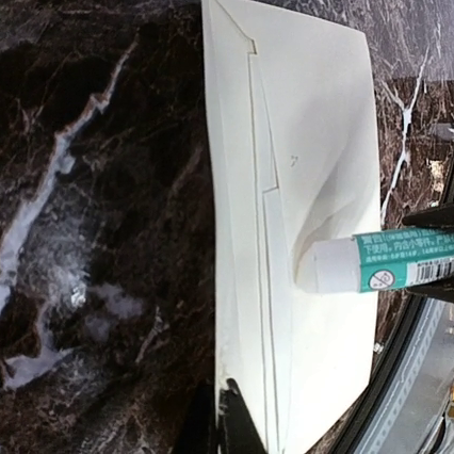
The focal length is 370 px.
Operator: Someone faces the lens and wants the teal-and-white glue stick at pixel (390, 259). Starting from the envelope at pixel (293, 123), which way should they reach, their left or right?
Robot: Left
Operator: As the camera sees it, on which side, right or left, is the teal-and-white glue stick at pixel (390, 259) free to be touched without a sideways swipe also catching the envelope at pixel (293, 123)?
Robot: Right
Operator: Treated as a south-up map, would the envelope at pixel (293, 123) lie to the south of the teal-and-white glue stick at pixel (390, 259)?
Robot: Yes
